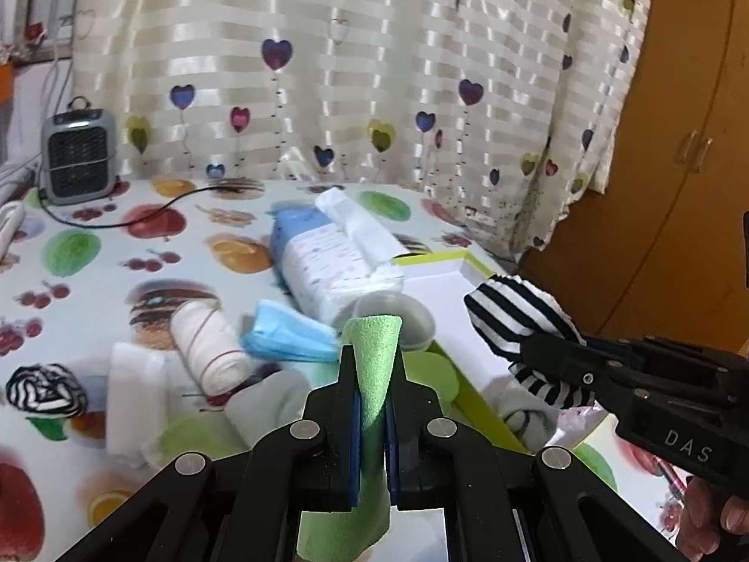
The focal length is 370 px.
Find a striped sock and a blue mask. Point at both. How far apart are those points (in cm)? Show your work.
Striped sock: pixel (518, 314), depth ≈ 16.6 cm
Blue mask: pixel (290, 338), depth ≈ 27.9 cm
Gap across the image ≈ 13.7 cm
Depth gap = 27.9 - 16.6 = 11.3 cm
Straight-line distance = √(gap across the image² + depth gap²) = √(13.7² + 11.3²) = 17.8 cm
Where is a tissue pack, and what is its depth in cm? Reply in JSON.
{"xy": [326, 260], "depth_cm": 33.5}
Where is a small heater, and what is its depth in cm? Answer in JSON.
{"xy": [78, 156], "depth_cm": 37.9}
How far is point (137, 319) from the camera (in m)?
0.29
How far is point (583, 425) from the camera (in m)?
0.28
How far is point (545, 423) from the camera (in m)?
0.25
